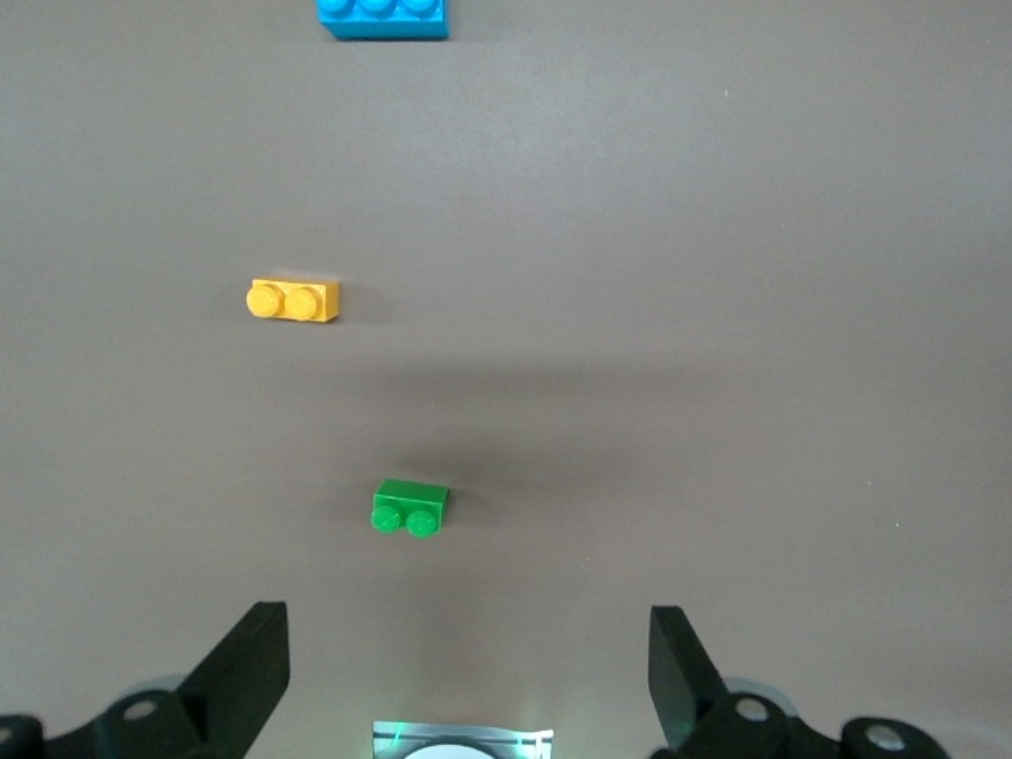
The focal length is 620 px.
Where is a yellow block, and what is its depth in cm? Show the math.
Pixel: (272, 299)
Edge pixels: (247, 299), (337, 301)
Span in pixels = √((337 - 247)² + (301 - 299)²) = 90 px
Physical span ≈ 7.2 cm
Distance from the camera = focal length × physical span / span in pixels = 620 × 7.2 / 90 = 49.6 cm
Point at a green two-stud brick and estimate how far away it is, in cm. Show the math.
Pixel: (402, 505)
Edge pixels: (374, 503), (443, 513)
Span in pixels = √((443 - 374)² + (513 - 503)²) = 70 px
Physical span ≈ 6.2 cm
Distance from the camera = focal length × physical span / span in pixels = 620 × 6.2 / 70 = 54.9 cm
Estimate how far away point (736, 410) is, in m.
0.560
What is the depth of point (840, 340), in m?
0.542
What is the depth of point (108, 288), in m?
0.541
